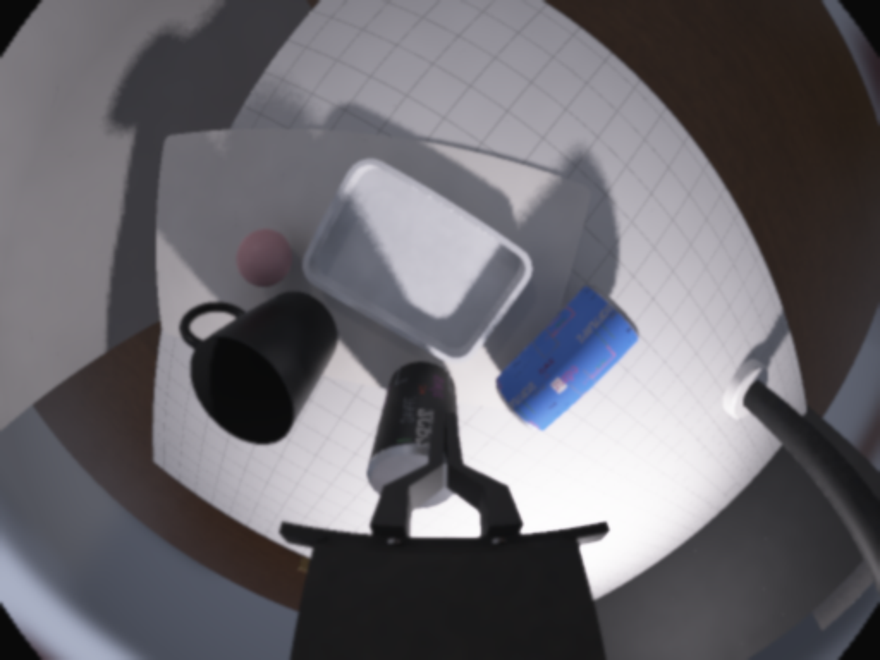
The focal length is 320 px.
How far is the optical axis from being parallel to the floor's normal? 22 deg
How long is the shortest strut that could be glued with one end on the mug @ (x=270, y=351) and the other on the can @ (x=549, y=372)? 14.4cm
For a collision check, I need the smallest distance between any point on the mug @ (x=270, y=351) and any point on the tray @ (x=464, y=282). 2.0cm
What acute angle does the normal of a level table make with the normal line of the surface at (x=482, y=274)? 0 deg
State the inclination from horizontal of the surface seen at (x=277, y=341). 89 deg
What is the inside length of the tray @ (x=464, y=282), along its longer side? 15.3cm
